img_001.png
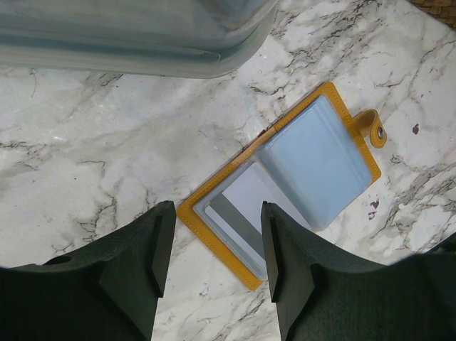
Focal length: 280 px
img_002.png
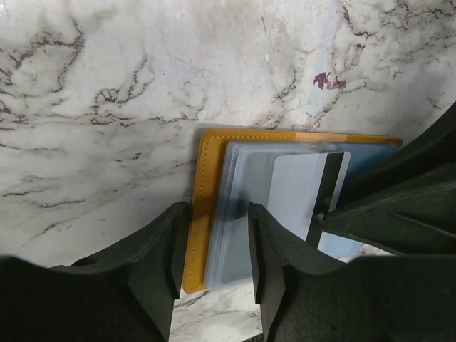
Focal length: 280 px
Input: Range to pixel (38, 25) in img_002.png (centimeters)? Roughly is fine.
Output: 10 centimeters.
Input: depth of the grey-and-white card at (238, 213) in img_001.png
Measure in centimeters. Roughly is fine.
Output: 22 centimeters.
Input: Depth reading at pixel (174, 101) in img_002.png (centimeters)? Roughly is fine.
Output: 13 centimeters.
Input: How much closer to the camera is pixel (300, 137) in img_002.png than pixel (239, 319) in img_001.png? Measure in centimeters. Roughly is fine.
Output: 9 centimeters.
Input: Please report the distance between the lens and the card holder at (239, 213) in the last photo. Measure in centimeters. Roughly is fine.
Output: 16 centimeters.
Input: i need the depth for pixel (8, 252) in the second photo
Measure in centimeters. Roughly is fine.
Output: 12 centimeters.
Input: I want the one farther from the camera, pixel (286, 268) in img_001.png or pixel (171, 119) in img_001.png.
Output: Pixel (171, 119) in img_001.png.
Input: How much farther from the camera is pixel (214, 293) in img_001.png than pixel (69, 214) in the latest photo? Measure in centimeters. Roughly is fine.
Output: 11 centimeters.
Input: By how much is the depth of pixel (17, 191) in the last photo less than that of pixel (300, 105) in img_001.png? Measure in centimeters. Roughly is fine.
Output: 10 centimeters.
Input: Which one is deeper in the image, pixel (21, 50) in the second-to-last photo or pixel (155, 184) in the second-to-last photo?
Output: Pixel (155, 184) in the second-to-last photo.
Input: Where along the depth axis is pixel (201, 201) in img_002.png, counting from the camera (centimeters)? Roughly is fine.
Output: 15 centimeters.
